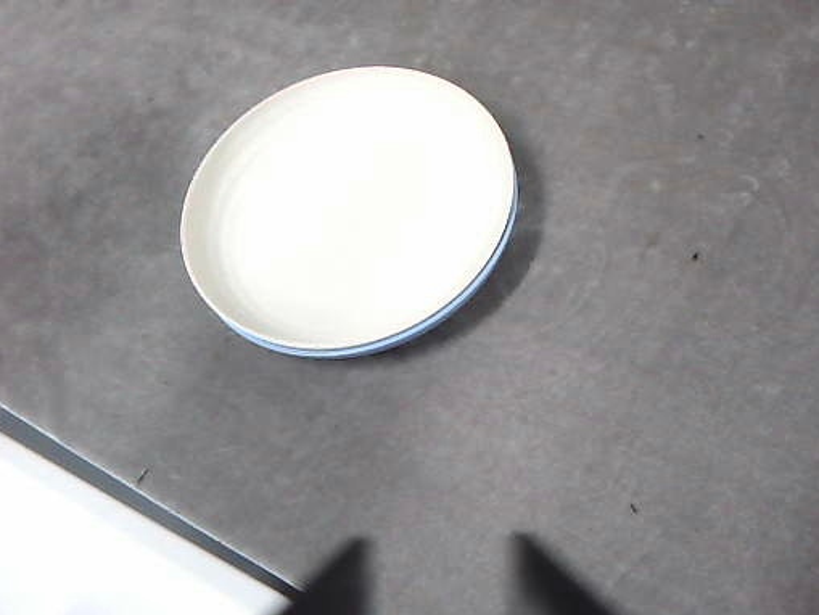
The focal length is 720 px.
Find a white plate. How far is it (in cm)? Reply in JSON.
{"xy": [348, 213], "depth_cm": 45.6}
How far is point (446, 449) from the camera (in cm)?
37.6
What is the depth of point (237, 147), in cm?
48.9
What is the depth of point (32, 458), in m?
0.434
